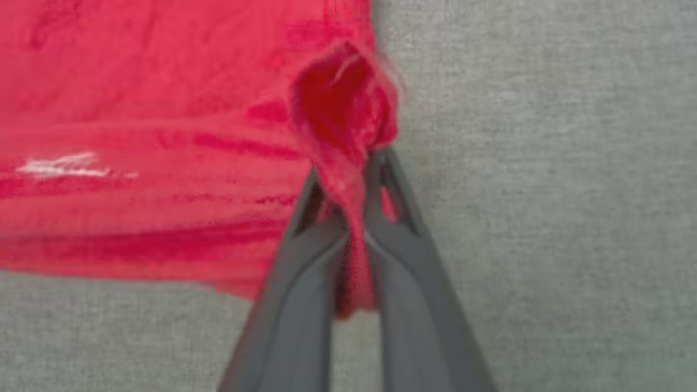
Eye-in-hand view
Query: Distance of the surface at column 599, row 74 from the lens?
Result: About 159 millimetres from the camera.
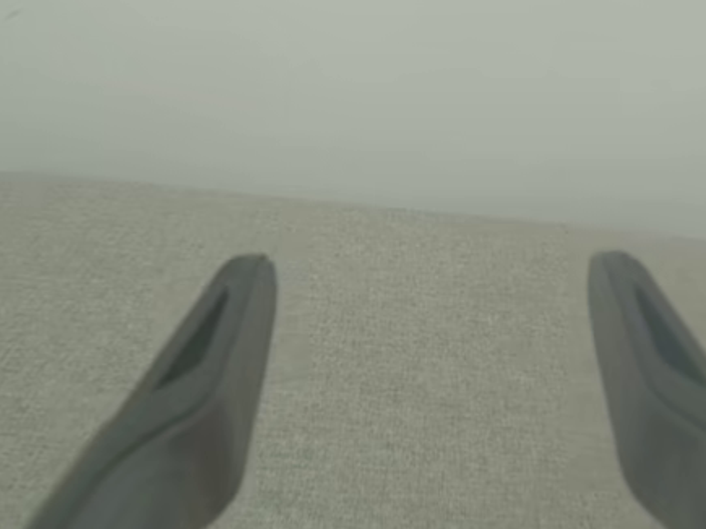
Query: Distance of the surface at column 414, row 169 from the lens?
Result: About 632 millimetres from the camera.
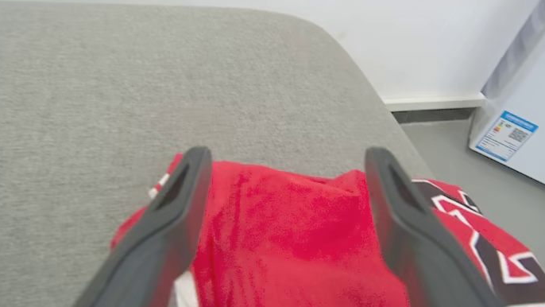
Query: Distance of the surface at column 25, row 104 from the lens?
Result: About 246 millimetres from the camera.
